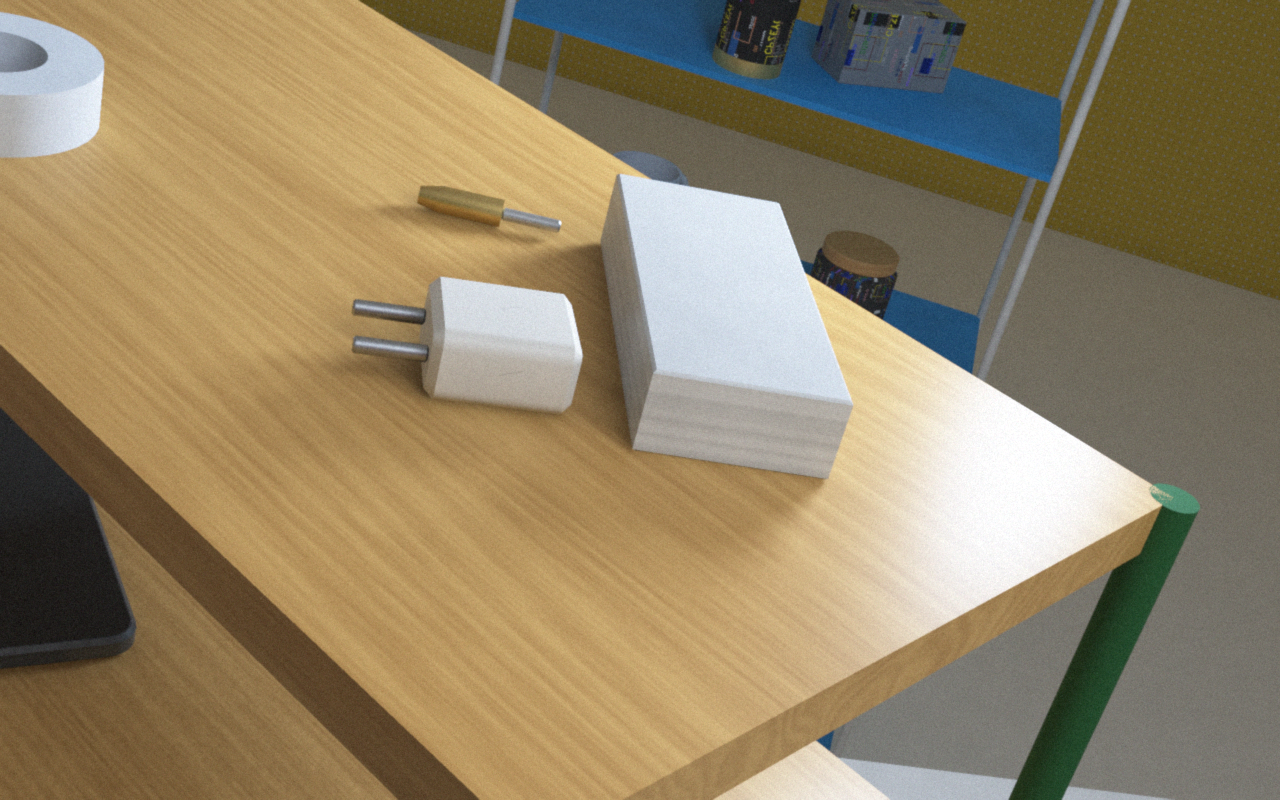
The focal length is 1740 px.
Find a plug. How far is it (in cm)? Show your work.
Pixel: (479, 208)
Endpoints: (419, 194), (559, 226)
Size in pixels = √((559 − 419)² + (226 − 194)²) = 144 px
Actual size ≈ 4.3 cm
Distance = focal length × actual size / size in pixels = 1740 × 4.3 / 144 = 52.0 cm
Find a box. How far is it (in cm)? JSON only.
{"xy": [719, 331], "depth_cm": 44.9}
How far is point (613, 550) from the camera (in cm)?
39.5
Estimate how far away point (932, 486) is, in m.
0.454
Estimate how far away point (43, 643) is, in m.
0.534
